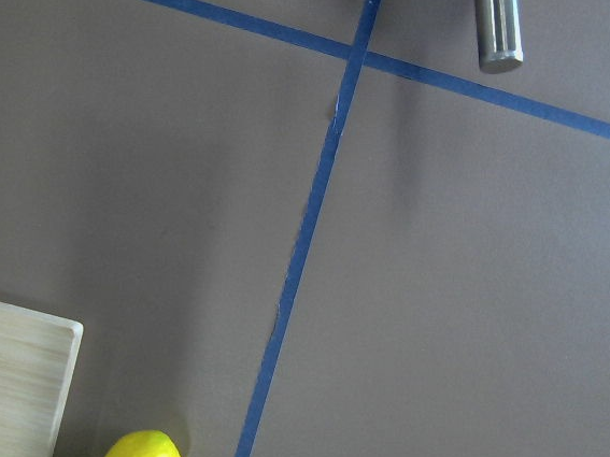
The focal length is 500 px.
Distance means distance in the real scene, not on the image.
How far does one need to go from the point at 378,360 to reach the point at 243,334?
9.7 centimetres

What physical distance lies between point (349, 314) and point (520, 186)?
150mm

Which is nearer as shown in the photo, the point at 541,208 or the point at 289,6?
the point at 289,6

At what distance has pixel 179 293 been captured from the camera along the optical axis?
342 mm

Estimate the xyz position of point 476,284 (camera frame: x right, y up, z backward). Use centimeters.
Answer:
(12.1, -4.0, -35.6)

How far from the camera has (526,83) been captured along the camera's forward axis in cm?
34.8

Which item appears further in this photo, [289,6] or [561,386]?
[561,386]

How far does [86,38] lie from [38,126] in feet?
0.220

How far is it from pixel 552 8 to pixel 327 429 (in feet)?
1.095

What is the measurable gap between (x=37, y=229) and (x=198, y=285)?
115 millimetres

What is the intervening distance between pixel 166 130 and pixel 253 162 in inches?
2.46

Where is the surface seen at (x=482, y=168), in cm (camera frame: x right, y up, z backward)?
(12.4, 4.2, -35.0)

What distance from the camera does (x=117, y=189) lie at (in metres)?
0.334

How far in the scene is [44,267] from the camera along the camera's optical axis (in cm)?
33.4

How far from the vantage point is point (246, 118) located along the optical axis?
1.103ft

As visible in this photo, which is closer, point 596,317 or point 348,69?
point 348,69

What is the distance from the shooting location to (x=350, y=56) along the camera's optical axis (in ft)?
1.108

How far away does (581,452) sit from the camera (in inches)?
14.58

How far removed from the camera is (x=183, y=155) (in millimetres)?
335

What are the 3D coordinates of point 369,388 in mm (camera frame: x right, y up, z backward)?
(46, -114, -356)

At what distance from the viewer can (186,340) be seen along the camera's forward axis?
0.344 metres
